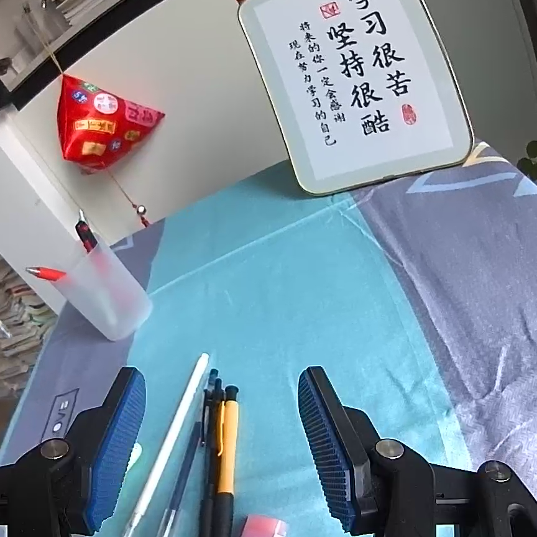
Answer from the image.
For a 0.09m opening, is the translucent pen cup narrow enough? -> yes
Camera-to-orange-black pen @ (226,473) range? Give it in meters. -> 0.205
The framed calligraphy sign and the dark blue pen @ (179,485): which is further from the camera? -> framed calligraphy sign
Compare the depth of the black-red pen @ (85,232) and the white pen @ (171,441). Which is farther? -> black-red pen
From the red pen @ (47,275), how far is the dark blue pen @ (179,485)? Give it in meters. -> 0.236
